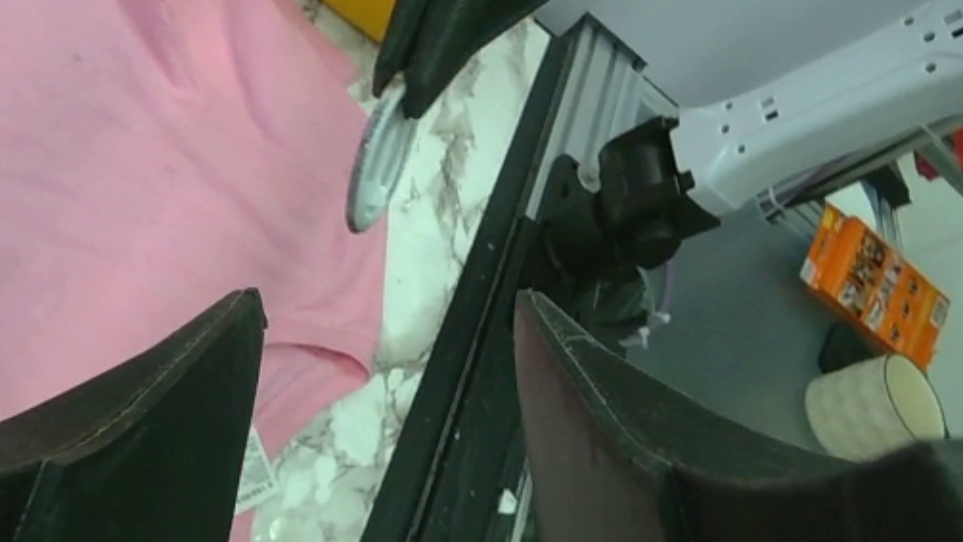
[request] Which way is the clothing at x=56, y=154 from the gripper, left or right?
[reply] left
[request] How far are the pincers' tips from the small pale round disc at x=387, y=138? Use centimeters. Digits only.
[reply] 4.9
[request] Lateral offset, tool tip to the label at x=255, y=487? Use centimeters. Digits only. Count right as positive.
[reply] -8.0
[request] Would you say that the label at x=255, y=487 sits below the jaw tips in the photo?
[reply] yes
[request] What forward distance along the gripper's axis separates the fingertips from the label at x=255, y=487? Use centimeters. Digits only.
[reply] 6.2
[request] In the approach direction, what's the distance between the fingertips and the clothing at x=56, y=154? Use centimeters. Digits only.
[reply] 21.5
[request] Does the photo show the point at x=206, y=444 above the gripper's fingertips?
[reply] no
